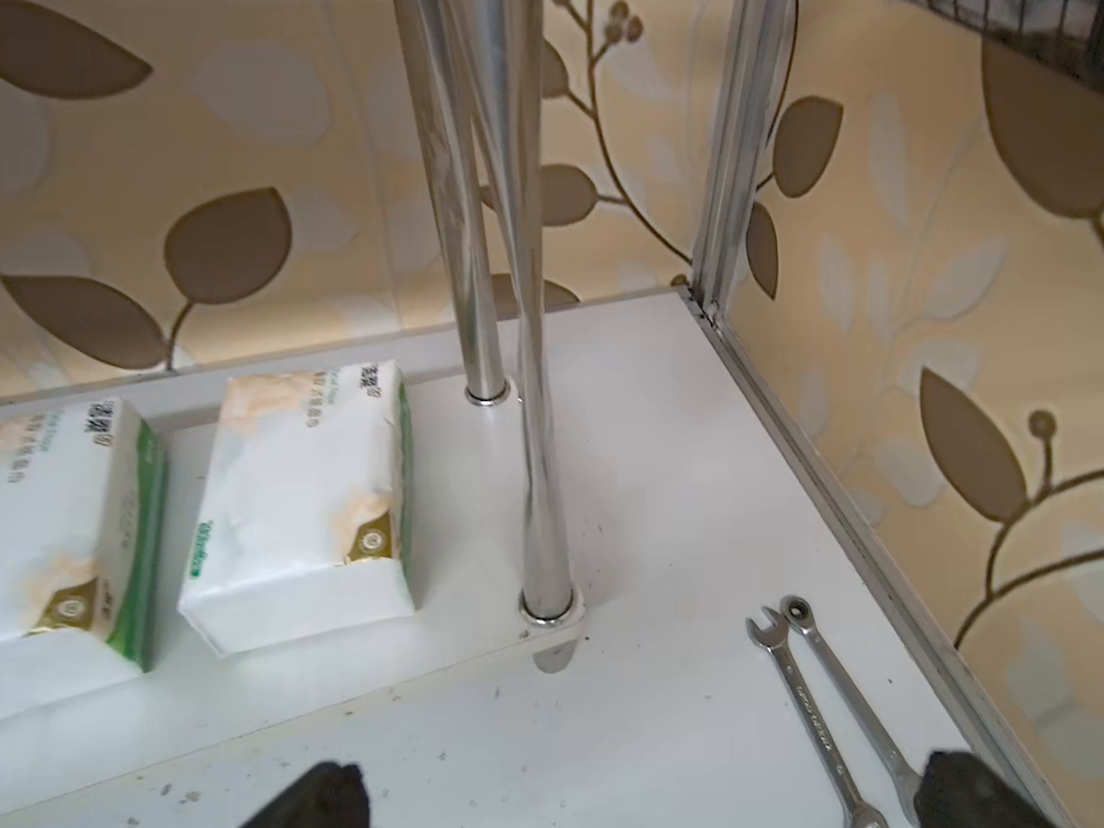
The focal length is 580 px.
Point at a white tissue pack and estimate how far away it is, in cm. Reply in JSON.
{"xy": [302, 524], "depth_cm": 26.9}
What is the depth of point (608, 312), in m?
0.608
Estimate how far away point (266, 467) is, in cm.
29.0
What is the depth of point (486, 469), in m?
0.379
